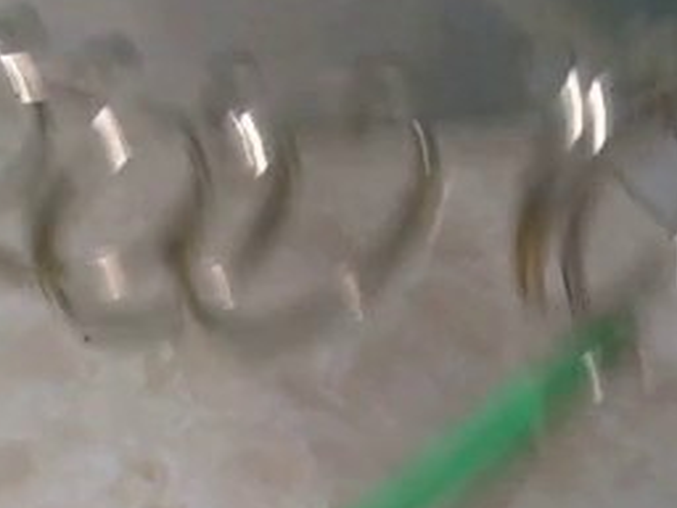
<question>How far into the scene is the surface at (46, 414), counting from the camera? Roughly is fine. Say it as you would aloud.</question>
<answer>four hundred forty-eight millimetres</answer>
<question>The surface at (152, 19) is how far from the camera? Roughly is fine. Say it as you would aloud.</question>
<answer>eighty-seven millimetres</answer>
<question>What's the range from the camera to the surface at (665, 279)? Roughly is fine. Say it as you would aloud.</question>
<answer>six hundred eighty-two millimetres</answer>
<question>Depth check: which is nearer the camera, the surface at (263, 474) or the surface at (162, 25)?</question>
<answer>the surface at (162, 25)</answer>
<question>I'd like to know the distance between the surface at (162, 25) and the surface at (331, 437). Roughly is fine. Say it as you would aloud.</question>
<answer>four hundred seven millimetres</answer>
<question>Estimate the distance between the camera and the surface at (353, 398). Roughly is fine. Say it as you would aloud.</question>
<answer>five hundred eight millimetres</answer>
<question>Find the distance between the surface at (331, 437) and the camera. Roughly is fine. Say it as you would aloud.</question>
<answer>four hundred eighty millimetres</answer>
